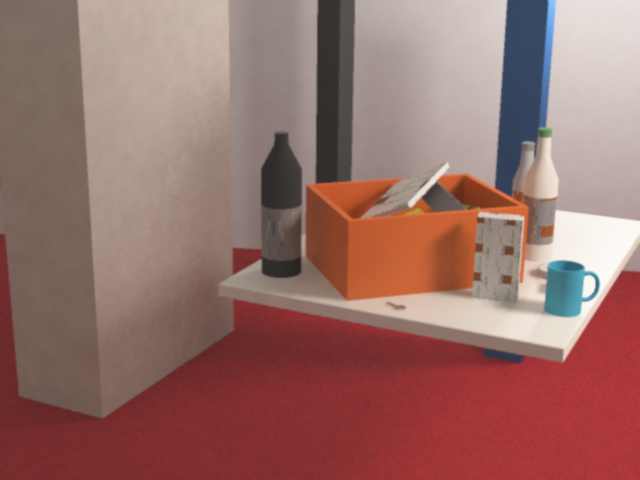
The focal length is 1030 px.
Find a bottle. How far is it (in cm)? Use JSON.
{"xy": [281, 211], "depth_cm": 217.8}
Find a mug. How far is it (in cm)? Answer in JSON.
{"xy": [567, 288], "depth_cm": 200.7}
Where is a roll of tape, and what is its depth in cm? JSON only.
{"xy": [441, 199], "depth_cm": 218.9}
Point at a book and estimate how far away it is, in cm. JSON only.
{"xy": [406, 192], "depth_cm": 220.3}
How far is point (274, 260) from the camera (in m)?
2.214
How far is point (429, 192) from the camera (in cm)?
220.9
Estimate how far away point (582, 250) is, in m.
2.430
